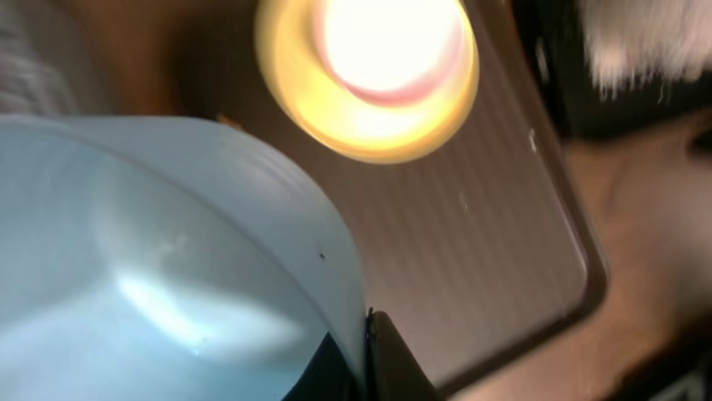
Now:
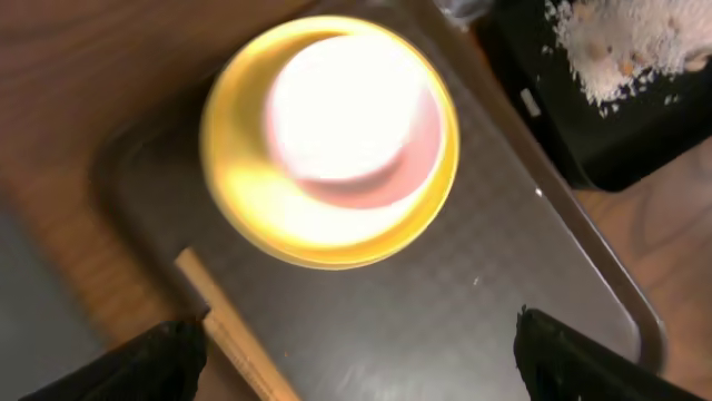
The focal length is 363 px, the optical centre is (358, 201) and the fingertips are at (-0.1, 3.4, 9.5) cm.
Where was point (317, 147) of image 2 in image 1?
[361, 56]
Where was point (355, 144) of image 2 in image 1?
[392, 60]
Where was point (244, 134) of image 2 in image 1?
[300, 37]
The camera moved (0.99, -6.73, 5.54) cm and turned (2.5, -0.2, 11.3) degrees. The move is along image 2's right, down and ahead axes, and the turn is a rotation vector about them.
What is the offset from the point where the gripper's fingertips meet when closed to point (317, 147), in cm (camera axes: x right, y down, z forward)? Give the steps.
Same point in image 1: (361, 56)
Lens distortion: small
Without the rotation = (361, 56) rotated by (-2.5, 0.2, -11.3) degrees = (336, 76)
Parallax in y = 76 − 147 = -71 px
Pixels from centre = 76 − 201 = -125 px
Depth = (focal length × move down − pixels from centre × move ahead) / parallax = (363 × (-6.73) − (-125) × 5.54) / (-71) = (-2442.99 − (-692.5)) / (-71) = -1750.49 / (-71) = 24.7 cm
Right of the camera = (x − centre x) × depth / focal length = (317 − 358) × 24.7 / 363 = -2.8 cm
Down from the camera = (y − centre y) × depth / focal length = (147 − 201) × 24.7 / 363 = -3.7 cm
From the fingertips = (right, down, depth) − fingertips = (-2.8, -3.7, 24.7) − (-0.1, 3.4, 9.5) = (-2.7, -7.1, 15.2) cm
Between the fingers? no
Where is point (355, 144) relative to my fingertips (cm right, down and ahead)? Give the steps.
Same point in image 1: (392, 60)
Lens distortion: small
Without the rotation = (392, 60) rotated by (-2.5, 0.2, -11.3) degrees = (366, 74)
Parallax in y = 74 − 144 = -70 px
Pixels from centre = 74 − 201 = -127 px
Depth = (focal length × move down − pixels from centre × move ahead) / parallax = (363 × (-6.73) − (-127) × 5.54) / (-70) = (-2442.99 − (-703.58)) / (-70) = -1739.41 / (-70) = 24.8 cm
Right of the camera = (x − centre x) × depth / focal length = (355 − 358) × 24.8 / 363 = -0.2 cm
Down from the camera = (y − centre y) × depth / focal length = (144 − 201) × 24.8 / 363 = -3.9 cm
From the fingertips = (right, down, depth) − fingertips = (-0.2, -3.9, 24.8) − (-0.1, 3.4, 9.5) = (-0.1, -7.3, 15.3) cm
Between the fingers? no
